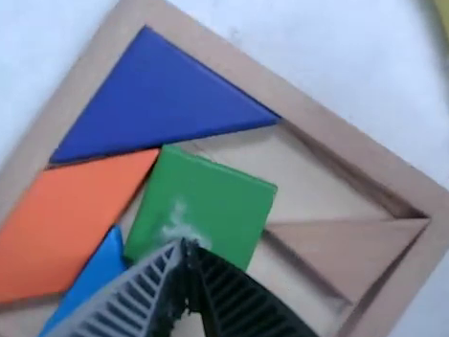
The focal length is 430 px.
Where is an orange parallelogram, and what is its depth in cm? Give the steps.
Pixel: (58, 228)
Edge pixels: (16, 204), (89, 257)
Size in pixels = √((89 - 16)² + (257 - 204)²) = 90 px
Real size ≈ 2.5 cm
Distance from the camera = focal length · real size / size in pixels = 430 · 2.5 / 90 = 11.9 cm
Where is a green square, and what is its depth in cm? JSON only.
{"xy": [212, 203], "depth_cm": 12.0}
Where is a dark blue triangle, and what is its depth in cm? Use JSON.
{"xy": [159, 99], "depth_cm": 12.1}
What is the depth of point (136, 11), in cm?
12.3
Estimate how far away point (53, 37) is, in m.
0.12
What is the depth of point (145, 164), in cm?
12.1
